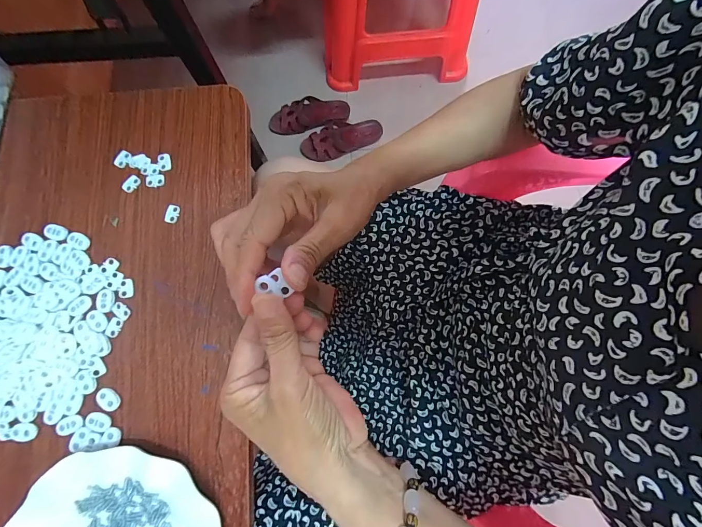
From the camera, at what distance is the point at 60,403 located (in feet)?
1.026

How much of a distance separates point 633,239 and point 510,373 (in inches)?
6.93

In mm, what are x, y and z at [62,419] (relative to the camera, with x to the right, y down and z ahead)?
(-265, 143, 311)

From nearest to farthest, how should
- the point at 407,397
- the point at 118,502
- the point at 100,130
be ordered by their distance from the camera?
the point at 118,502 → the point at 100,130 → the point at 407,397

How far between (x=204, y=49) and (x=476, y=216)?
0.418 metres

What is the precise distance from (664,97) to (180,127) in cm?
41.8

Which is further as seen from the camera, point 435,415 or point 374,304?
point 374,304

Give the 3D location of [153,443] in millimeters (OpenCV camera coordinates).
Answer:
(-181, 165, 310)

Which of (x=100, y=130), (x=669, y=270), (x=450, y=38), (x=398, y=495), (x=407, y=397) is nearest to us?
(x=669, y=270)

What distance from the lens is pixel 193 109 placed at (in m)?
0.371

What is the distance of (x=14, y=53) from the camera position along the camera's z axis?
16.49 inches

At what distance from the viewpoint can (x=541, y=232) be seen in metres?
0.349

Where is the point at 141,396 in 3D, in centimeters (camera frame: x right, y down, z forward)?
(-19.7, 12.5, 31.8)

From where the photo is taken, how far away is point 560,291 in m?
0.235

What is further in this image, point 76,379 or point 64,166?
point 64,166

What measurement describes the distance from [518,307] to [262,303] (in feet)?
0.828

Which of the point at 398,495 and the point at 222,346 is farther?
the point at 222,346

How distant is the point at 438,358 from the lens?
422mm

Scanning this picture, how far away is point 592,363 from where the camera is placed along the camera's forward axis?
20.7cm

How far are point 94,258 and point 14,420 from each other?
0.162 metres

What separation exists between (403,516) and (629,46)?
31.9 centimetres

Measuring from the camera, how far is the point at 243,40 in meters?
1.089

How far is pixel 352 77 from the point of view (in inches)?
37.03
